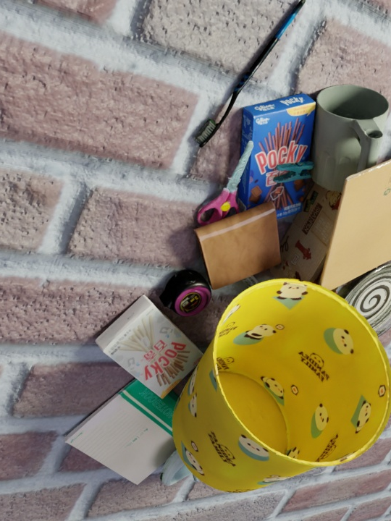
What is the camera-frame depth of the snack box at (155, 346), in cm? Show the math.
Edge pixels: (117, 317), (180, 381)
True size across the view ≈ 11.8 cm
Size in pixels = √((180 − 117)² + (381 − 317)²) = 90 px
Focal length ≈ 660 px
Depth = focal length × true size / size in pixels = 660 × 11.8 / 90 = 86.5 cm
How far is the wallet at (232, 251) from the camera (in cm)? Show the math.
Edge pixels: (203, 260), (278, 232)
True size across the view ≈ 10.0 cm
Size in pixels = √((278 − 203)² + (260 − 232)²) = 80 px
Depth = focal length × true size / size in pixels = 660 × 10.0 / 80 = 82.5 cm
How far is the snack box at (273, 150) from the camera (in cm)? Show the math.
Edge pixels: (289, 95), (279, 219)
True size across the view ≈ 14.9 cm
Size in pixels = √((289 − 279)² + (219 − 95)²) = 124 px
Depth = focal length × true size / size in pixels = 660 × 14.9 / 124 = 79.3 cm
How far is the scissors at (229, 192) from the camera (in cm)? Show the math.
Edge pixels: (253, 142), (196, 221)
True size across the view ≈ 11.4 cm
Size in pixels = √((253 − 196)² + (221 − 142)²) = 97 px
Depth = focal length × true size / size in pixels = 660 × 11.4 / 97 = 77.6 cm
